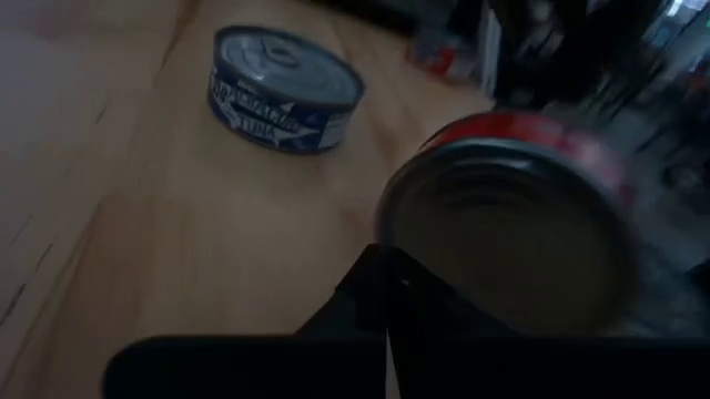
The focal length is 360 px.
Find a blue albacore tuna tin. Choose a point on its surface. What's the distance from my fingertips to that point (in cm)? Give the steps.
Where the fingertips would meet: at (390, 265), depth ~ 11.0 cm
Blue albacore tuna tin: at (284, 94), depth ~ 17.2 cm
Ahead = object depth - fingertip depth = 17.2 - 11.0 = 6.2 cm
Right of the fingertips ~ -4.5 cm
Down from the fingertips ~ -7.1 cm
Distance = sqrt(ahead**2 + right**2 + down**2) = sqrt(6.2**2 + (-4.5)**2 + (-7.1)**2) = 10.4 cm
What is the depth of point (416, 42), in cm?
40.6
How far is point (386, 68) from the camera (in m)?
0.363
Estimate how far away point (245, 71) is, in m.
0.173
